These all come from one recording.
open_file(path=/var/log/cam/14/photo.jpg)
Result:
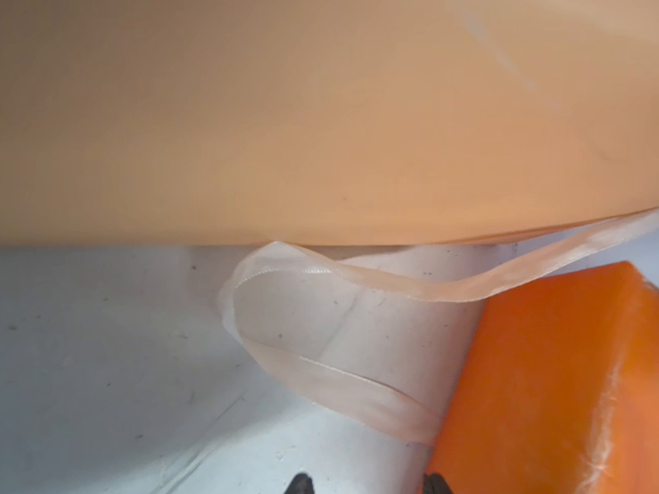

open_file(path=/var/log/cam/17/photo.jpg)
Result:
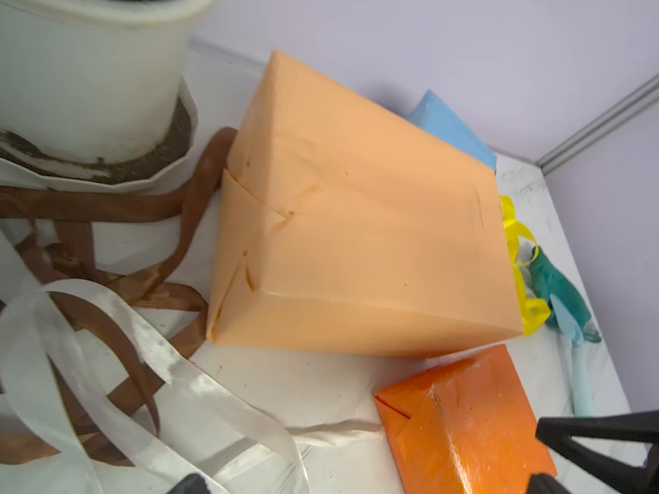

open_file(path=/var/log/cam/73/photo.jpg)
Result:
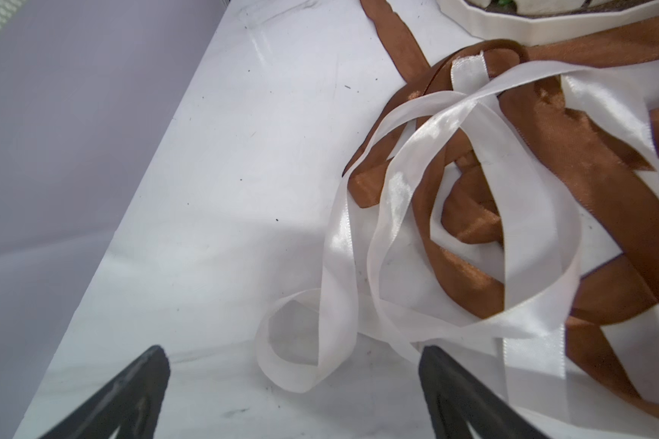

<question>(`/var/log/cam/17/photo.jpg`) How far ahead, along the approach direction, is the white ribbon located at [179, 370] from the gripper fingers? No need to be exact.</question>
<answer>Something like 6 inches.</answer>
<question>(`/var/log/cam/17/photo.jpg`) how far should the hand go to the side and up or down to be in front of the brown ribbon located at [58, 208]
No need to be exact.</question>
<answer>That's 9 inches to the left and 1 inch up.</answer>
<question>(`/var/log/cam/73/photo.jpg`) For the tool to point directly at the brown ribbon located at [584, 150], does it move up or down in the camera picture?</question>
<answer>Direction: up.</answer>
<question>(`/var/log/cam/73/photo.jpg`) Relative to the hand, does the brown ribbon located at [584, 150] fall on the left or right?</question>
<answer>Easy: right.</answer>
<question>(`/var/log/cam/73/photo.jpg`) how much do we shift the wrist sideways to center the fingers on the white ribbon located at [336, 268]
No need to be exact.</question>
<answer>Probably 1 inch to the right.</answer>
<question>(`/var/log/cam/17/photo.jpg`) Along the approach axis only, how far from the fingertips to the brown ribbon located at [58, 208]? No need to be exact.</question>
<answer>About 7 inches.</answer>
